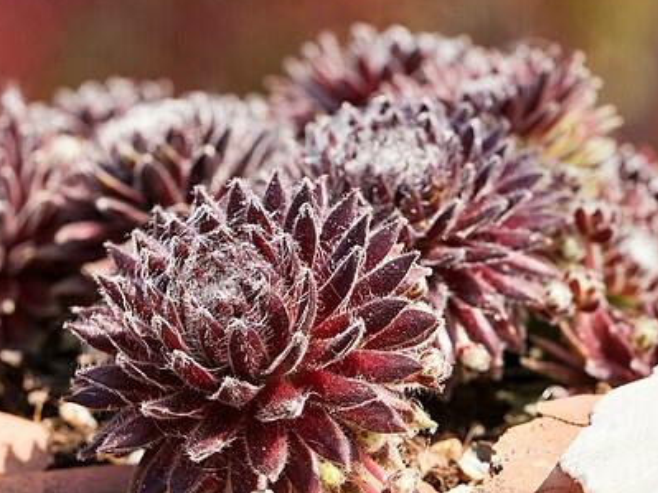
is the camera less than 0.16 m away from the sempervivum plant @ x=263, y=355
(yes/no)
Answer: no
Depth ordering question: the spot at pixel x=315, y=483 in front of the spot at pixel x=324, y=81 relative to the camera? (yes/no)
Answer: yes
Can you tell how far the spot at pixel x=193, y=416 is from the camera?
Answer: 0.309 m
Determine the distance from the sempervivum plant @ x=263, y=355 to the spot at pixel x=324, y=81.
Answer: 0.118 m
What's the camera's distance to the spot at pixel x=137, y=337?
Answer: 0.311 m
